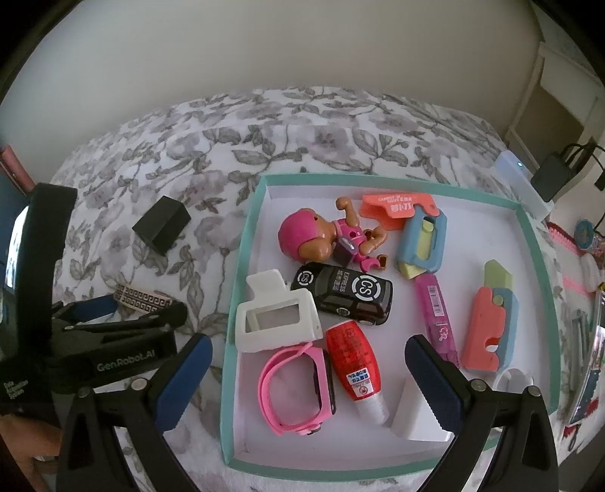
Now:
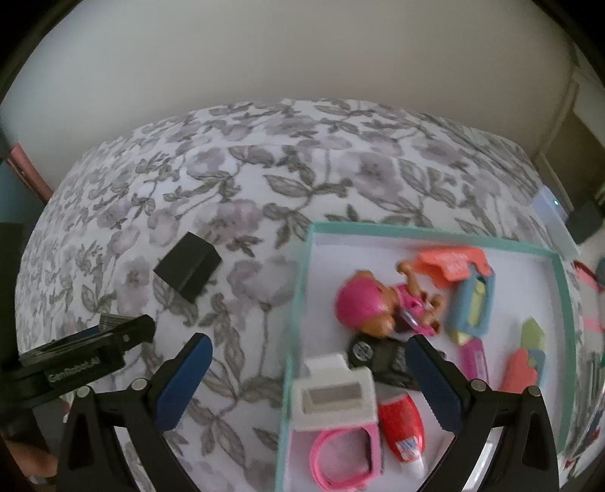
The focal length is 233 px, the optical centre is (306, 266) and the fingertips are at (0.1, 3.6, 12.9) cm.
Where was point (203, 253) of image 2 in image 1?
[174, 209]
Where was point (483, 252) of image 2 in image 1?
[431, 197]
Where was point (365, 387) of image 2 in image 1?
[303, 304]
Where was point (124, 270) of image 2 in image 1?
[108, 239]
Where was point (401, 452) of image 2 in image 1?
[352, 386]
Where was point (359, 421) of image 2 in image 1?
[299, 339]
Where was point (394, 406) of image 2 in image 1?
[339, 331]
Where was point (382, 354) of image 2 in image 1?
[323, 279]
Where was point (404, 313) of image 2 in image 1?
[341, 240]
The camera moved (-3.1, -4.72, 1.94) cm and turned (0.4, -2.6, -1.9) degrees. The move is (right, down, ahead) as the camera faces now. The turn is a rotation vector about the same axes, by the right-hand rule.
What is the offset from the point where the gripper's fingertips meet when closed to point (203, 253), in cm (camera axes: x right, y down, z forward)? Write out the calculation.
Same point in image 1: (174, 209)
Lens distortion: too large to triangulate
Depth ≈ 18.2 cm
Right of the camera ≈ -8.7 cm
Down from the camera ≈ -1.1 cm
Offset = (right, down, depth) - fingertips = (-8.7, -1.1, 18.2) - (0.1, 3.6, 12.9) = (-8.8, -4.7, 5.3) cm
Between the fingers? no
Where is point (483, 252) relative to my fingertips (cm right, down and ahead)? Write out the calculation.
Same point in image 1: (431, 197)
Lens distortion: too large to triangulate
Depth ≈ 16.3 cm
Right of the camera ≈ 15.7 cm
Down from the camera ≈ -1.3 cm
Offset = (right, down, depth) - fingertips = (15.7, -1.3, 16.3) - (0.1, 3.6, 12.9) = (15.6, -4.9, 3.4) cm
Between the fingers? no
